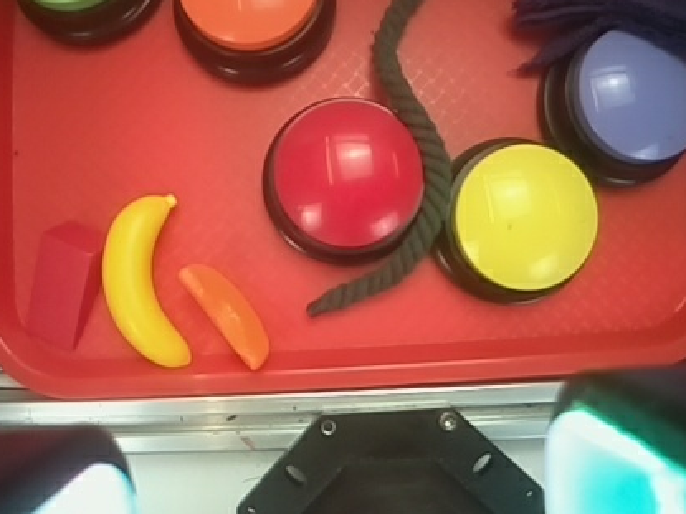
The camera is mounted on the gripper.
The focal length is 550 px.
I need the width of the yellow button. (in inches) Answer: It measures about 2.9 inches.
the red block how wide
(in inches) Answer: 1.3 inches, roughly.
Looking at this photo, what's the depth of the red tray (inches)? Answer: That's 11.4 inches.
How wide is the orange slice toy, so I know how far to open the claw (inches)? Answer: Just about 0.8 inches.
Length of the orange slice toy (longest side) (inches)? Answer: I'd put the orange slice toy at 2.4 inches.
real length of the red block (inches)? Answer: 2.5 inches end to end.
